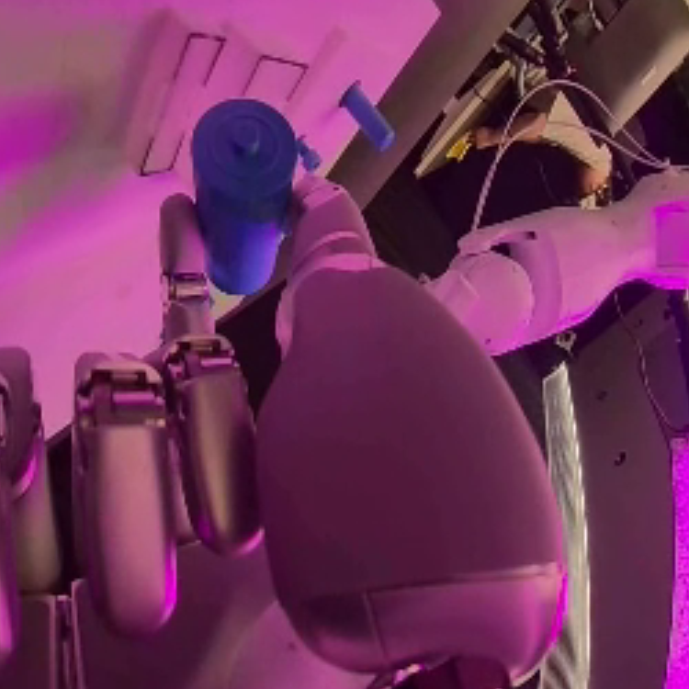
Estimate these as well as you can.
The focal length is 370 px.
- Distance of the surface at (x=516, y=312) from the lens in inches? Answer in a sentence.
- I'd say 14.2 inches.
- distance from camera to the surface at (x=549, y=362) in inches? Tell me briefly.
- Approximately 122.7 inches.
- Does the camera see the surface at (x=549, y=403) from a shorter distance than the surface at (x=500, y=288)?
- no
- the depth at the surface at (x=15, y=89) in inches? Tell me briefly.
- 2.6 inches, roughly.
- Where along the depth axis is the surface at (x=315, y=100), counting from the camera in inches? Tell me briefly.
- Depth: 8.6 inches.
